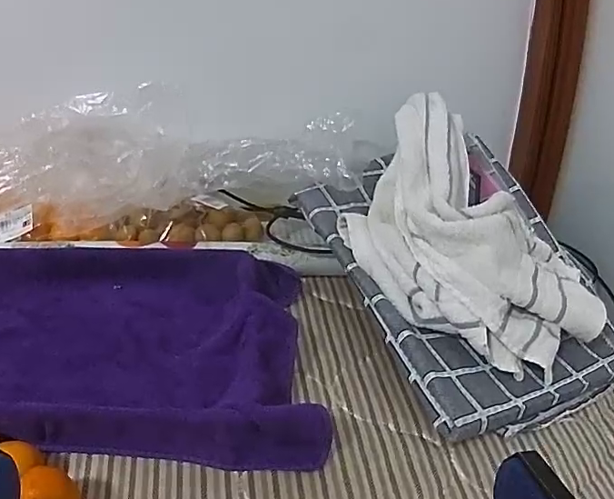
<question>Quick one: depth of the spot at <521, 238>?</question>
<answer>465 millimeters</answer>
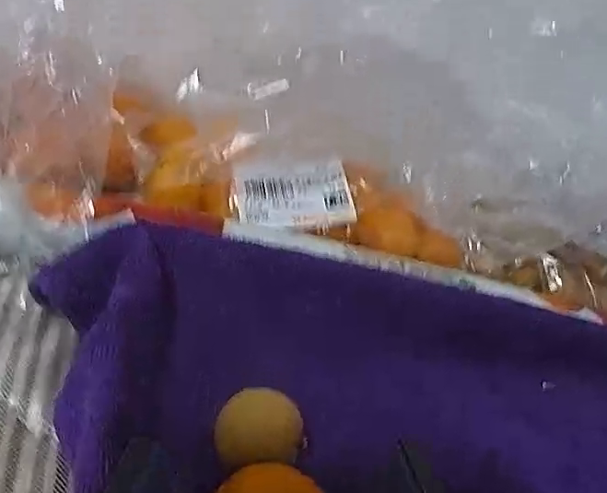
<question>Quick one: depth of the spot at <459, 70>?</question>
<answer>320 millimeters</answer>
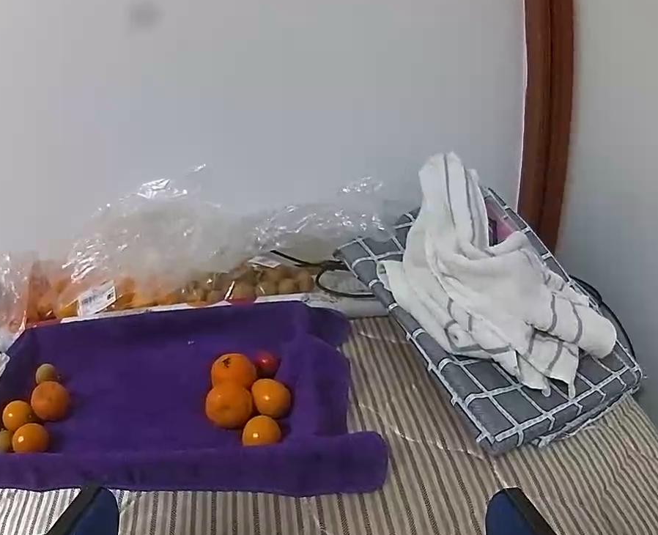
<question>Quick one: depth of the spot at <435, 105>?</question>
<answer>606 millimeters</answer>
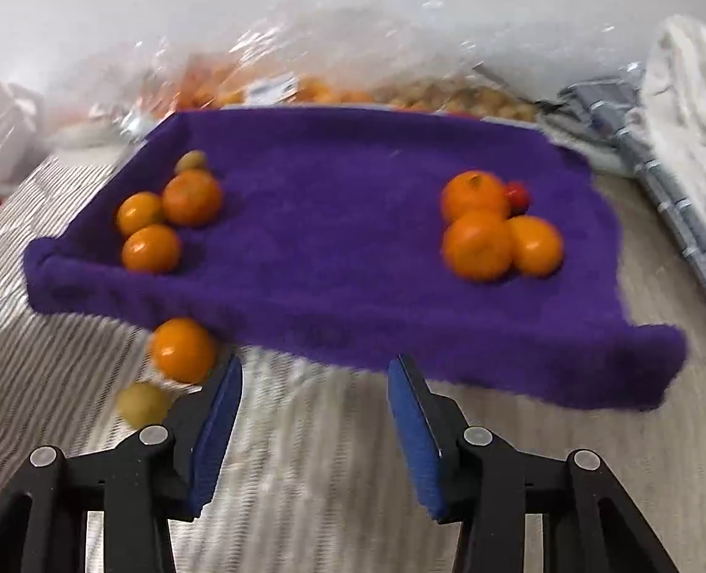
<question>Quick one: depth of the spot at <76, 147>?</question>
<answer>361 millimeters</answer>
